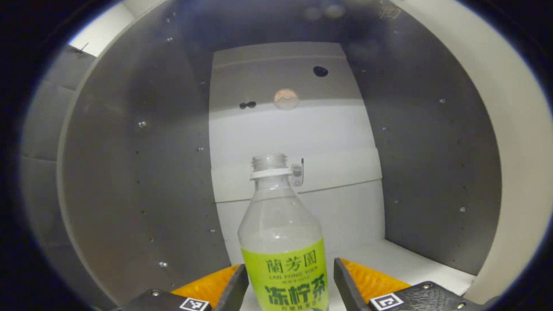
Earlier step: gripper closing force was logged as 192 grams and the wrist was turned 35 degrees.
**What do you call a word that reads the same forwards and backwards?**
A palindrome

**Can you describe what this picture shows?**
A clear bottle with a yellow-green label stands between orange gripper fingers, inside a space with grey side walls and a white back.

**Estimate the distance between the camera and the grey cabinet walls at pixel x=142, y=188.**
14.8 cm

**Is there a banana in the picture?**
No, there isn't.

**From the camera, how far is the point at pixel x=420, y=265?**
17.6 cm

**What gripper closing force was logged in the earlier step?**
192 grams

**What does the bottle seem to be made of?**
It seems to be made of clear plastic.

